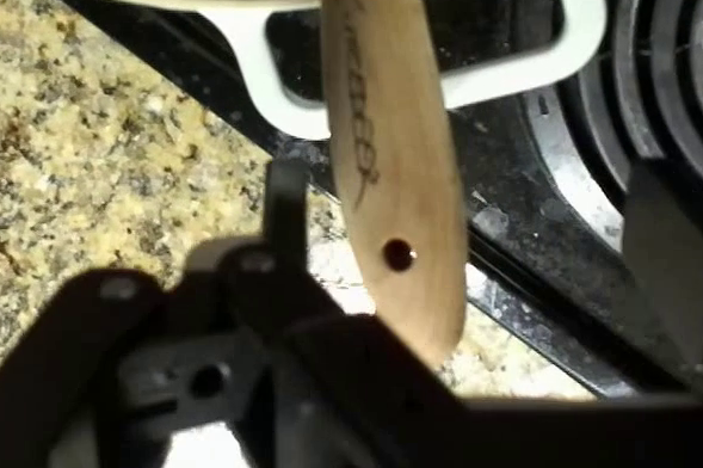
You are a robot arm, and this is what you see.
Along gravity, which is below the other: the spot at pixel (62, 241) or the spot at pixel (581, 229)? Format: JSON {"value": "spot at pixel (62, 241)"}
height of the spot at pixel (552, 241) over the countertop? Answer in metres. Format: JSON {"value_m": 0.055}
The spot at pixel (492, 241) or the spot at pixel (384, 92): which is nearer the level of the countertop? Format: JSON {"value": "spot at pixel (492, 241)"}
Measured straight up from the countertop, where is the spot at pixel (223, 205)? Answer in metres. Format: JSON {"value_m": 0.000}
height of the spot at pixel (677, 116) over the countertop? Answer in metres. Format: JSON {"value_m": 0.066}
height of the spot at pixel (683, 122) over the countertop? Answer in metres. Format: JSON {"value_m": 0.065}
